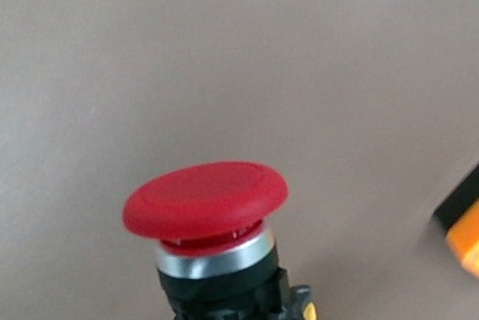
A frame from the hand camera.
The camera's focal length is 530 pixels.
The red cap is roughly 3.9 centimeters across.
